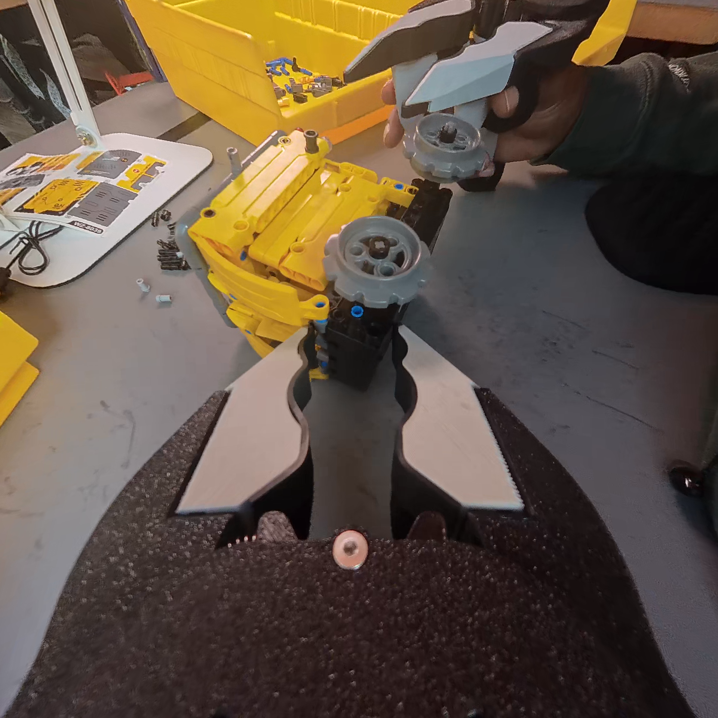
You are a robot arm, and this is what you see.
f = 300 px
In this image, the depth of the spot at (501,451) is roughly 0.07 metres.
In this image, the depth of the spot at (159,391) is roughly 0.19 metres.
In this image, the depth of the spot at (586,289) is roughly 0.23 metres.
